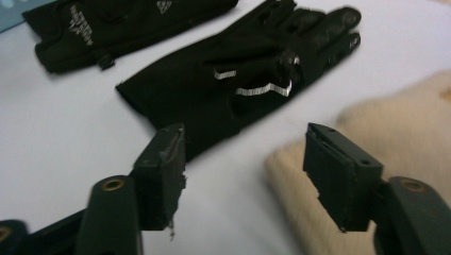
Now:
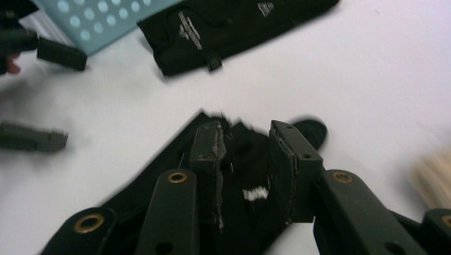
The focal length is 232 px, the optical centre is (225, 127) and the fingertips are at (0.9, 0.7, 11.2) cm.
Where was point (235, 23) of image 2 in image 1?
[131, 20]
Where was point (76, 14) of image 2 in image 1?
out of view
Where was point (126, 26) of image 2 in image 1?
[11, 16]
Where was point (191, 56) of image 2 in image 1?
[80, 53]
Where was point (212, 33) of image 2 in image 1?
[104, 29]
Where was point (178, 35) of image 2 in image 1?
[67, 29]
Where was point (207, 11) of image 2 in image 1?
[102, 5]
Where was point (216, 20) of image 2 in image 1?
[110, 16]
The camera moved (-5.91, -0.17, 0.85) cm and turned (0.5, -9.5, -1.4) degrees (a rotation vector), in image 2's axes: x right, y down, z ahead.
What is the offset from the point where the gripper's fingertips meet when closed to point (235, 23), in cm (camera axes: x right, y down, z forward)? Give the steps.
In image 1: (131, 20)
Lens distortion: small
Corrected for the turn = (131, 20) rotated by (-0.5, 9.5, 1.4) degrees = (176, 26)
Shift in x = 176 - 235 = -59 px
Pixels from centre = 176 - 225 = -49 px
Depth = (focal length · move right - pixels from centre · move ahead) / shift = (232 · (-5.91) - (-49) · 0.85) / (-59) = (-1371.12 - (-41.65)) / (-59) = -1329.47 / (-59) = 22.5 cm
Right of the camera = (x - centre x) · depth / focal length = (235 - 225) · 22.5 / 232 = 1.0 cm
Down from the camera = (y - centre y) · depth / focal length = (23 - 127) · 22.5 / 232 = -10.1 cm
Offset = (right, down, depth) - fingertips = (1.0, -10.1, 22.5) - (0.9, 0.7, 11.2) = (0.1, -10.8, 11.3) cm
Is that point where the fingertips would close? no
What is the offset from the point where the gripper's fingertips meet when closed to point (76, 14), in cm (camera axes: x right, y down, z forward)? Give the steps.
In image 1: out of view, so can't triangulate
Estimated depth ≈ 21.5 cm
Right of the camera ≈ -14.0 cm
Down from the camera ≈ -10.6 cm
Offset = (right, down, depth) - fingertips = (-14.0, -10.6, 21.5) - (0.9, 0.7, 11.2) = (-14.9, -11.3, 10.3) cm
Is that point where the fingertips would close? no
